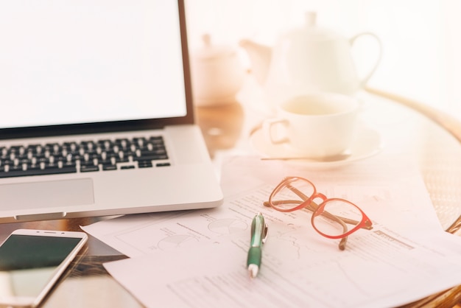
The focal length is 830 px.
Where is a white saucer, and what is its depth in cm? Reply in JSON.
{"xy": [356, 152], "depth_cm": 109.2}
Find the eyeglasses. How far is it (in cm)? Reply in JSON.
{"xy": [321, 212], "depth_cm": 95.4}
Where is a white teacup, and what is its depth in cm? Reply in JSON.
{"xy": [314, 124], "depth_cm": 105.0}
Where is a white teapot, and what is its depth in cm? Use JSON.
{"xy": [308, 63], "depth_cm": 117.2}
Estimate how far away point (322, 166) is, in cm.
105.3
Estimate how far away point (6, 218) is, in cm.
96.0
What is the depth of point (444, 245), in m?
0.890
